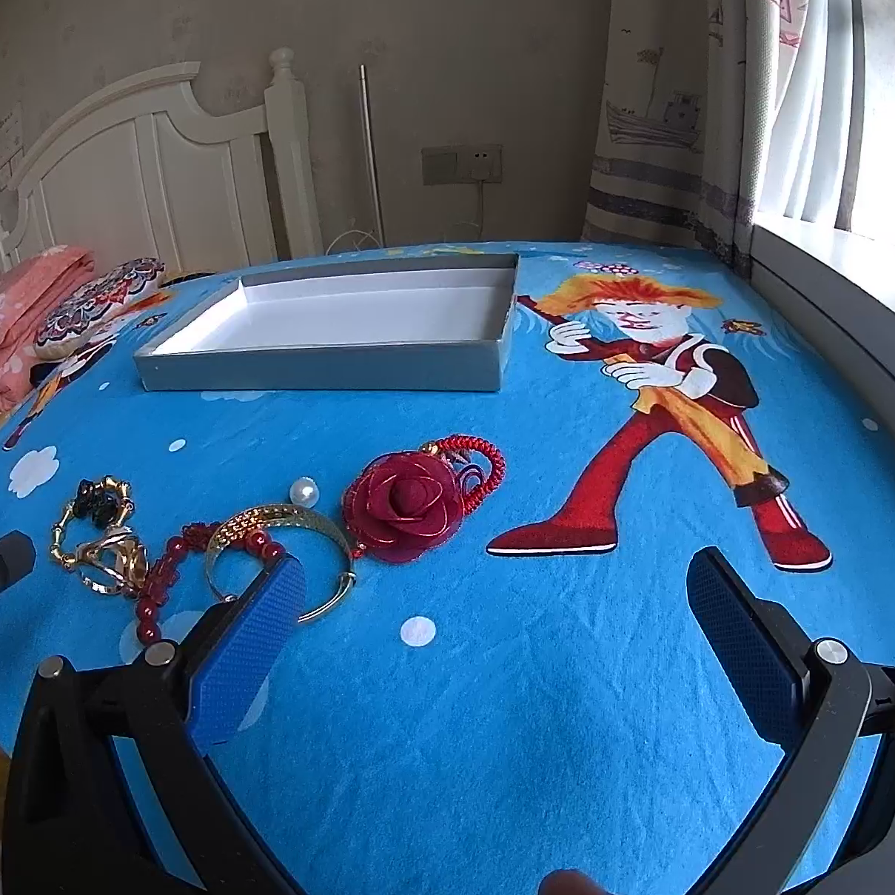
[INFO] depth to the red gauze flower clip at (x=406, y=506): 6.6 inches
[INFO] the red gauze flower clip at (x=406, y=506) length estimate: 2.7 inches
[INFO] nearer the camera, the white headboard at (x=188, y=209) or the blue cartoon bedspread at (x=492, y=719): the blue cartoon bedspread
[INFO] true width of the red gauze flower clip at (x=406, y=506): 1.5 inches
